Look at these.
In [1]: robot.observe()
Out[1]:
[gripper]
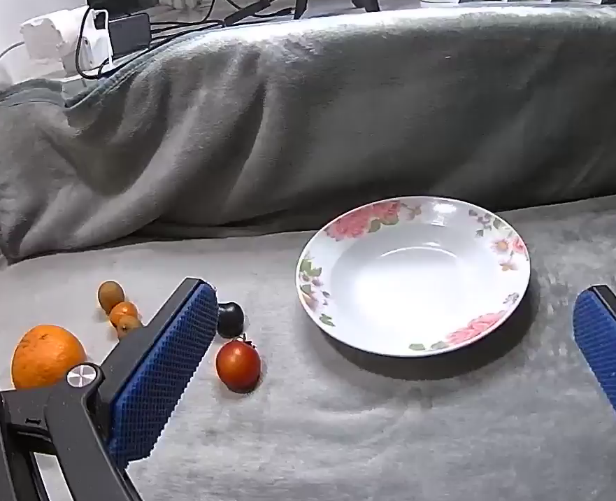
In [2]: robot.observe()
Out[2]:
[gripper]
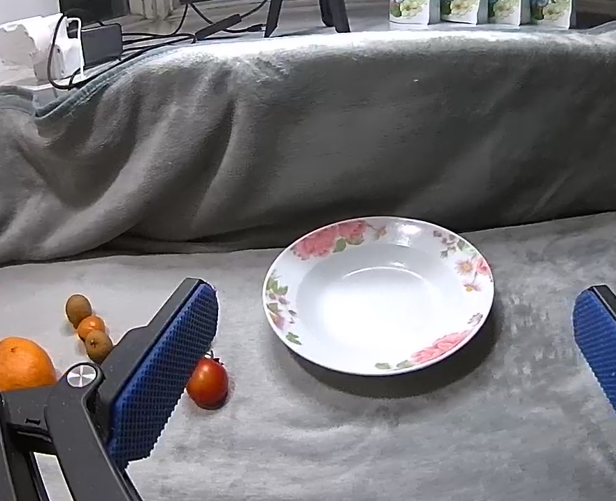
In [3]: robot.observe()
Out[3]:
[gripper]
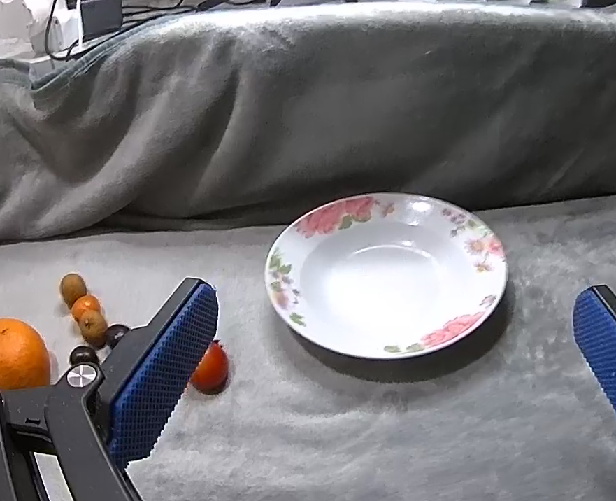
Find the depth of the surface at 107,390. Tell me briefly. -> Around 7.9 centimeters.
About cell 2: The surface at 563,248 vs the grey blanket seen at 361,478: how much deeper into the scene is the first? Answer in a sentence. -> It's 13.0 centimeters farther away.
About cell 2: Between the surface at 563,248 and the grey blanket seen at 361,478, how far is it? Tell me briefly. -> Just about 28.9 centimeters.
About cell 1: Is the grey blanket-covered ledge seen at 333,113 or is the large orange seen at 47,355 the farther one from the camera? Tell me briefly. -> The grey blanket-covered ledge, I'd say.
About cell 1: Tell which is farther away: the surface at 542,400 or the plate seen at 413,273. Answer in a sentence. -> That would be the plate seen at 413,273.
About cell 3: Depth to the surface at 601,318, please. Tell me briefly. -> 8.9 centimeters or so.
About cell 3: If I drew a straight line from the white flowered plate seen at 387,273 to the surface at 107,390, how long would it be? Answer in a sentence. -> That's roughly 29.1 centimeters.
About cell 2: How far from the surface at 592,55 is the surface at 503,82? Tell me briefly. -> About 9.9 centimeters, straight-line.
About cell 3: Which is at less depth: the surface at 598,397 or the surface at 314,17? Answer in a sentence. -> The closer one is the surface at 598,397.
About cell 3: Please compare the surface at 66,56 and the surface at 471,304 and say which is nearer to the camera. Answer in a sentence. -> The surface at 471,304 sits closer.
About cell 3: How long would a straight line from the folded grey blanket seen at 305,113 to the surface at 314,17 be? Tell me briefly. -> Somewhere around 8.3 centimeters.
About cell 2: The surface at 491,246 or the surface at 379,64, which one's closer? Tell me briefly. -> Going with the surface at 379,64.
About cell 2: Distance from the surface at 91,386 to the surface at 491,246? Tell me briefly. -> Looks like 38.7 centimeters.
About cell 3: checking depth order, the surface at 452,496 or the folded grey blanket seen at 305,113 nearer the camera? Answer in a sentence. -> The nearer one is the surface at 452,496.
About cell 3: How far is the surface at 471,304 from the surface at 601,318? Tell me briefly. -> Around 20.3 centimeters.
